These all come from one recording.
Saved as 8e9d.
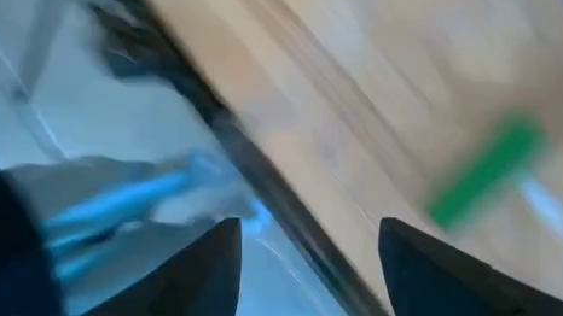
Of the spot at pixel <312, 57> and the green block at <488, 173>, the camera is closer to the green block at <488, 173>.
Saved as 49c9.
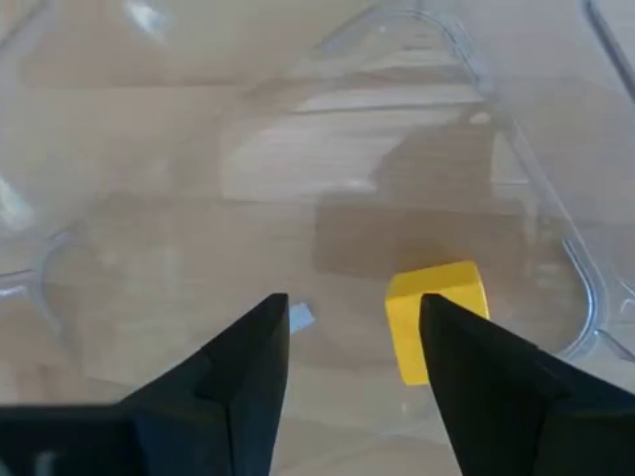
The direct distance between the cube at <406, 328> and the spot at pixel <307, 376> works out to 64 millimetres.
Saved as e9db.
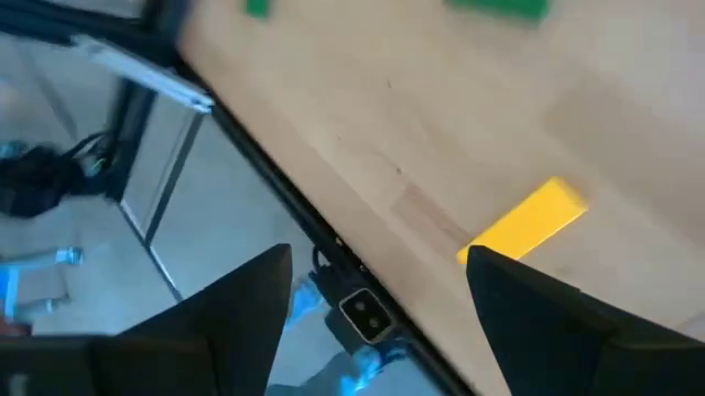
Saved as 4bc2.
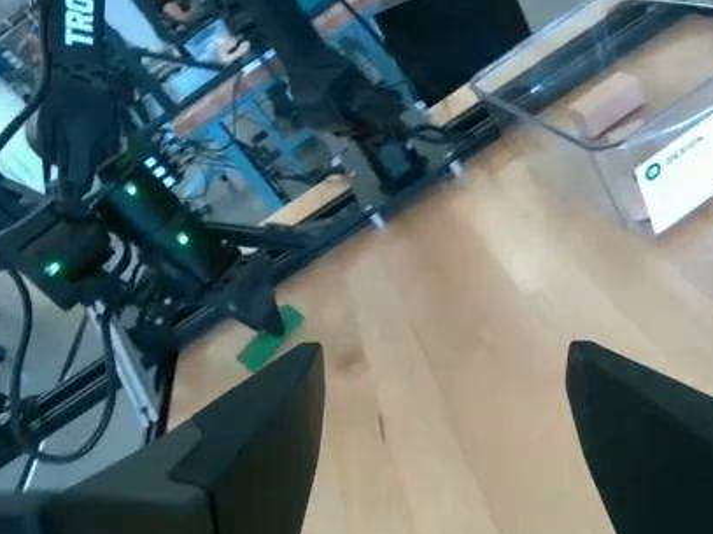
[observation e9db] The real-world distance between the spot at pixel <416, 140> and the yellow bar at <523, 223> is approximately 106 millimetres.
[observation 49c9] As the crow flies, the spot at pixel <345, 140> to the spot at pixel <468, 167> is 44 millimetres.
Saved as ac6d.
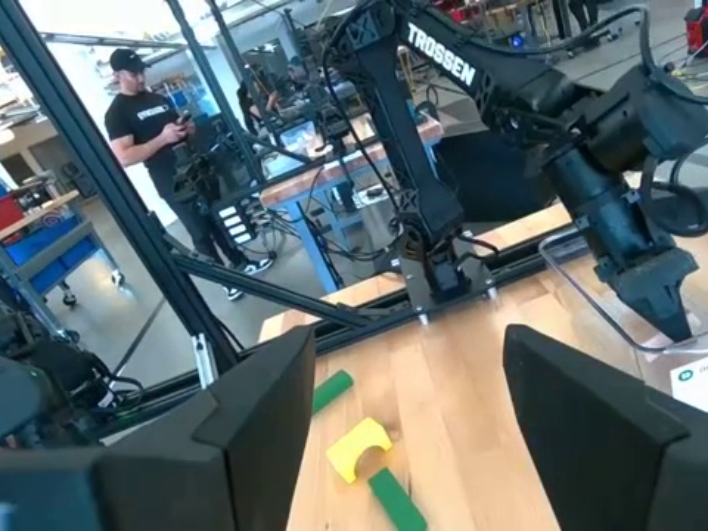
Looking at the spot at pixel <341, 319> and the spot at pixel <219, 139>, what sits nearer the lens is the spot at pixel <341, 319>.
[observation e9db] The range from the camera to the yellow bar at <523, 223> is 246 millimetres.
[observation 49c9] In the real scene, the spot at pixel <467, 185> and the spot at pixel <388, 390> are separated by 85 millimetres, point to point.
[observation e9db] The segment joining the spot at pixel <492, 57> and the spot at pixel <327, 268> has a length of 234 millimetres.
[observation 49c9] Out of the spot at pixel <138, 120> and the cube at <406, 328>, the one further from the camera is the spot at pixel <138, 120>.
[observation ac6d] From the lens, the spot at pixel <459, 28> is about 464 millimetres away.
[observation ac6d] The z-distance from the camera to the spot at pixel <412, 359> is 627 millimetres.
